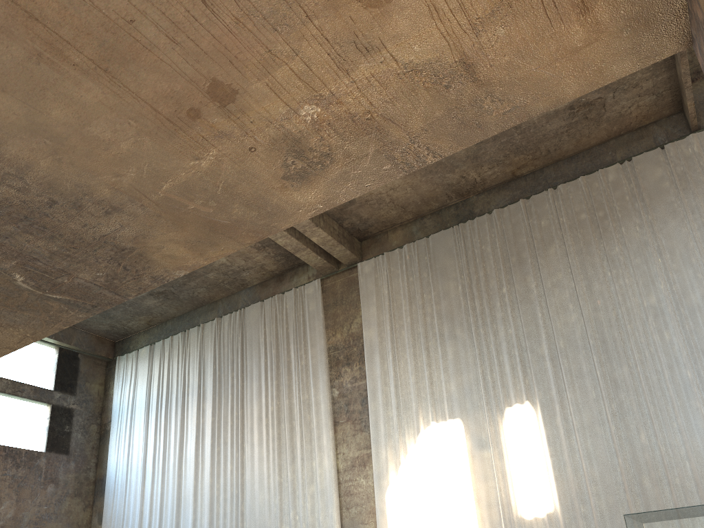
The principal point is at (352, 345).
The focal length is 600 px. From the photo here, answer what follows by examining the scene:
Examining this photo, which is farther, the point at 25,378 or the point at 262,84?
the point at 25,378

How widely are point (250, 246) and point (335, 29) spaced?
39.2ft

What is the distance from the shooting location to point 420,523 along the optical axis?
1163 centimetres

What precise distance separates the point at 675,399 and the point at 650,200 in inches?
148

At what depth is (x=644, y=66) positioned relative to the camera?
333 cm

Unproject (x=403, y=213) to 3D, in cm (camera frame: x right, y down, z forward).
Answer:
(117, -303, 1384)

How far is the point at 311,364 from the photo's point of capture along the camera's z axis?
46.7 ft

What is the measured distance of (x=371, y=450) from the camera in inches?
500

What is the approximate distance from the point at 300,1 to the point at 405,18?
1.71 ft

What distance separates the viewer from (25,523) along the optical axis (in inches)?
613

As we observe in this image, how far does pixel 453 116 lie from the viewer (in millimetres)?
3583

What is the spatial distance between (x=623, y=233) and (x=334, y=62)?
375 inches

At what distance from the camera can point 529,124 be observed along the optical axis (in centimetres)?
1146

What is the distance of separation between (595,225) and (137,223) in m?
9.58

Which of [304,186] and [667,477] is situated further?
[667,477]

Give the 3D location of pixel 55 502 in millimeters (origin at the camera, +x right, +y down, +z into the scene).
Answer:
(-8040, 4261, 16376)

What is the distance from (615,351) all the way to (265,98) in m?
8.99

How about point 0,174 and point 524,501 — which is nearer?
point 0,174

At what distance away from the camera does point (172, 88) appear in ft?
10.7

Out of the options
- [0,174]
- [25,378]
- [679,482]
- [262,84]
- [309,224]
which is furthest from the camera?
[25,378]

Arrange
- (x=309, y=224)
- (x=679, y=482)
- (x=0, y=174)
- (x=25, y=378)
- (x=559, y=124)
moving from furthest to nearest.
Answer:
1. (x=25, y=378)
2. (x=309, y=224)
3. (x=559, y=124)
4. (x=679, y=482)
5. (x=0, y=174)

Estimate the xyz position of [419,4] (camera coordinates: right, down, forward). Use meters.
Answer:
(0.32, -1.63, 2.89)

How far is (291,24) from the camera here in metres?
2.94
